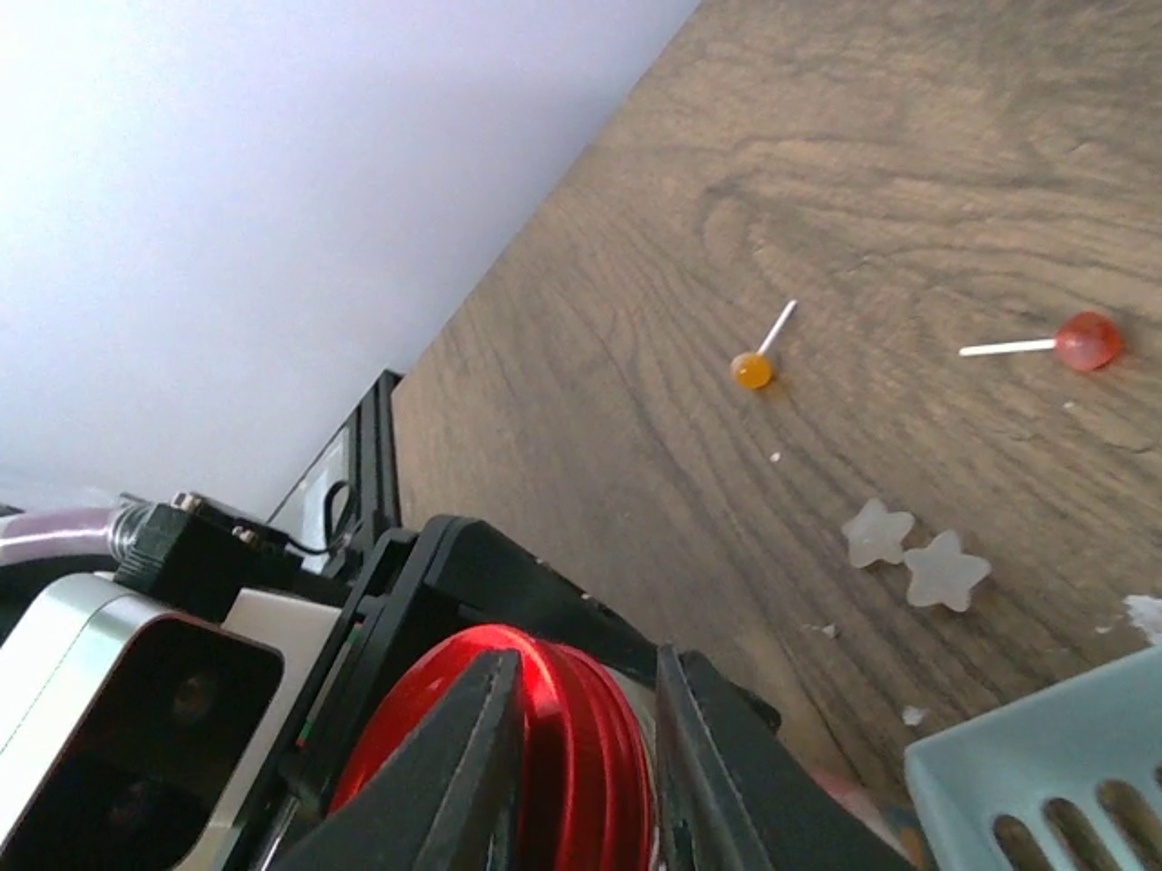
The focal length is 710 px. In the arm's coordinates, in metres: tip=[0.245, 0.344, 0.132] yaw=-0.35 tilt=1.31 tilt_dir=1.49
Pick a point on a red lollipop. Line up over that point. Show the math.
Red lollipop: pixel (1086, 343)
Spot straight below the gripper: (598, 695)
Error right in the image ≈ 0.076 m
Error up in the image ≈ 0.102 m
Image right, in the arm's axes = (cos(yaw), sin(yaw)) = (cos(-0.35), sin(-0.35)) = (0.939, -0.343)
Image up, in the arm's axes = (-sin(yaw), cos(yaw)) = (0.343, 0.939)
Move = error right · image right + error up · image up = 0.076 · (0.939, -0.343) + 0.102 · (0.343, 0.939) = (0.106, 0.070) m
New position = tip + move = (0.245, 0.344) + (0.106, 0.070) = (0.351, 0.414) m
Length of the move = √(0.106² + 0.070²) = 0.127 m
Already lined up (within 0.02 m)? 0.127 ≥ 0.02, so no
